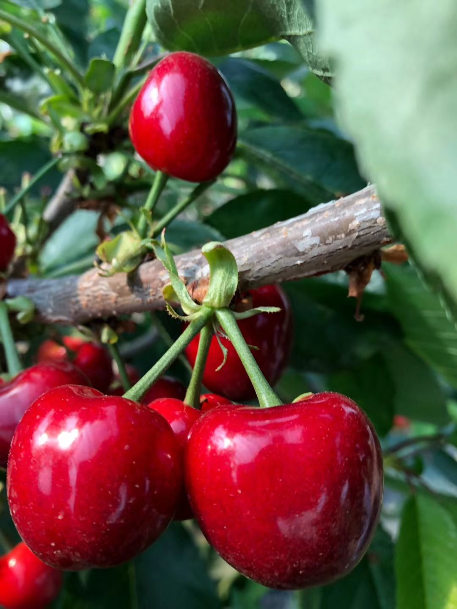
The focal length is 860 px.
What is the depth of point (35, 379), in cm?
14.4
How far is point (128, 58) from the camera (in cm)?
18.6
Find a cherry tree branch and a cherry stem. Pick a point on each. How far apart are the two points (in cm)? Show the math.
Cherry tree branch: at (251, 253), depth ≈ 13.4 cm
Cherry stem: at (247, 359), depth ≈ 12.3 cm
Offset across the image ≈ 1.6 cm
Depth offset = 13.4 - 12.3 = 1.1 cm
Straight-line distance = √(offset across the image² + depth offset²) = √(1.6² + 1.1²) = 1.9 cm
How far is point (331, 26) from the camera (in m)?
0.08
